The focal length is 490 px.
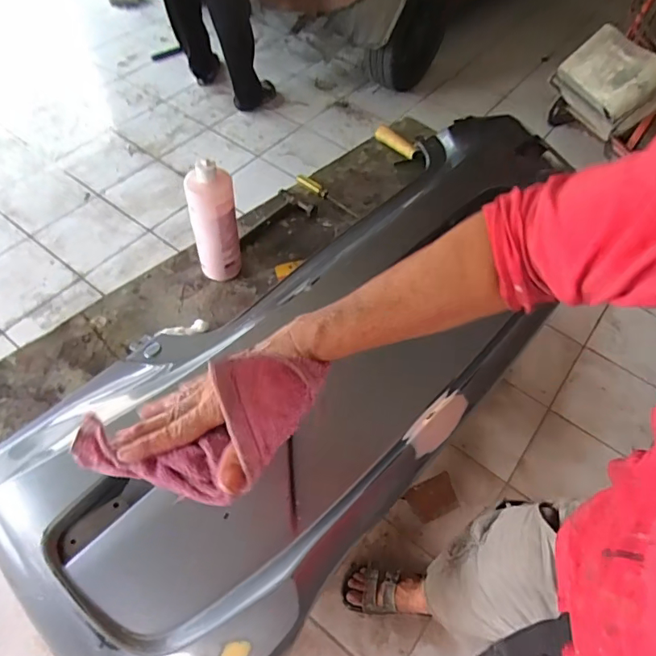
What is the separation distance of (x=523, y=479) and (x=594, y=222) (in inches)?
48.40

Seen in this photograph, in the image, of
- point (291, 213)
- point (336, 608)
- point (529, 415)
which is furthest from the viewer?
point (529, 415)

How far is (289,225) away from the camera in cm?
106.0

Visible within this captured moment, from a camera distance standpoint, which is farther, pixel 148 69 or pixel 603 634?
pixel 148 69

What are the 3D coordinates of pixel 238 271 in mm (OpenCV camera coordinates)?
(-176, -110, 963)

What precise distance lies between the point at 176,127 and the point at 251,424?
2126 millimetres

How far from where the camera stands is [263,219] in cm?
106.1

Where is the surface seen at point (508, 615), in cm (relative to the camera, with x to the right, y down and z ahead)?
(22.7, 36.2, 61.9)

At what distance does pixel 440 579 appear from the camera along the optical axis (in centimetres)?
75.9

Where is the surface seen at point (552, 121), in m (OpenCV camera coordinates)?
(1.062, -0.978, 2.324)

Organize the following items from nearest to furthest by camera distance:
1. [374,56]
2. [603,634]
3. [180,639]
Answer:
1. [603,634]
2. [180,639]
3. [374,56]

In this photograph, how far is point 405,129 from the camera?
4.184 feet

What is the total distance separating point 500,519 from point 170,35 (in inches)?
102.17

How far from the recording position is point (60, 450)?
2.241ft

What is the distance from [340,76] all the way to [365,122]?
0.270 m

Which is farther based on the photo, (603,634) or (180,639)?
(180,639)

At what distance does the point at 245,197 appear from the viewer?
2125mm

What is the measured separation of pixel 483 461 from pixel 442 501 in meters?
0.170

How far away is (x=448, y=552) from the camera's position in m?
0.765

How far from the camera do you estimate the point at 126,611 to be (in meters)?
0.625

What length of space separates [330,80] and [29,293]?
1654mm

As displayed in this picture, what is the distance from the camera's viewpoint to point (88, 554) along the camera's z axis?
64.3cm

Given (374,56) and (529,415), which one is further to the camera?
(374,56)
